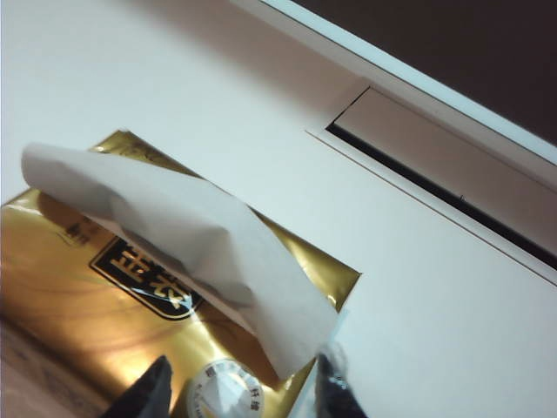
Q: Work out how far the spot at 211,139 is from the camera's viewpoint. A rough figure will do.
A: 11 inches
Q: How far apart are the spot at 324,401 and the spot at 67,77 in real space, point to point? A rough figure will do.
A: 12 inches
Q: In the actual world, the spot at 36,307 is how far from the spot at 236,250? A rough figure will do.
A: 3 inches
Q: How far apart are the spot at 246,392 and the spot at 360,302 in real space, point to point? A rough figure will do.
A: 5 inches
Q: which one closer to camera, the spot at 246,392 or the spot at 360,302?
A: the spot at 246,392
